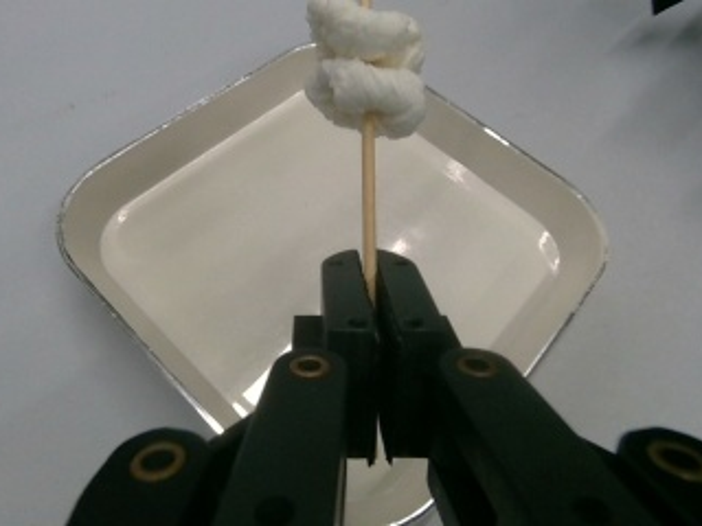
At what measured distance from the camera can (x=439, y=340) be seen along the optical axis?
78 mm

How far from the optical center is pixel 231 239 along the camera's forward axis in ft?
0.562

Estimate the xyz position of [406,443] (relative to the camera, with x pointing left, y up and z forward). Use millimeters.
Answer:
(-9, -30, 78)

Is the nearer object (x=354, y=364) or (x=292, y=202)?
(x=354, y=364)

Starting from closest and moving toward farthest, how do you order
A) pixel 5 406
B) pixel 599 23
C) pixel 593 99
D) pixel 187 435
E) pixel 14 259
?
1. pixel 187 435
2. pixel 5 406
3. pixel 14 259
4. pixel 593 99
5. pixel 599 23

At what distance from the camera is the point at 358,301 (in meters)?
0.087

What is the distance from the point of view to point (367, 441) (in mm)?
80

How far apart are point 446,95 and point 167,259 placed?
0.496 feet

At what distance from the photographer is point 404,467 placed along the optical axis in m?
0.139

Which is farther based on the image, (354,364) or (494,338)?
(494,338)

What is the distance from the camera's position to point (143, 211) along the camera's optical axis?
0.562 ft

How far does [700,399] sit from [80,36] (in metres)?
0.294

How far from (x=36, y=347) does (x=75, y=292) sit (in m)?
0.021

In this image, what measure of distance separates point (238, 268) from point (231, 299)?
12 millimetres

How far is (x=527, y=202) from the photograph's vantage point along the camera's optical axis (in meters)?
0.196

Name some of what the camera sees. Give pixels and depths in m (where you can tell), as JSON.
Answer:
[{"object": "cream tray", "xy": [123, 183], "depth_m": 0.166}, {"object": "thin wooden skewer", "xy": [369, 187]}]

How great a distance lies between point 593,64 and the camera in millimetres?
259

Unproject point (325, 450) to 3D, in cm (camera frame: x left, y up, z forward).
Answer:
(0.3, -2.2, 5.5)
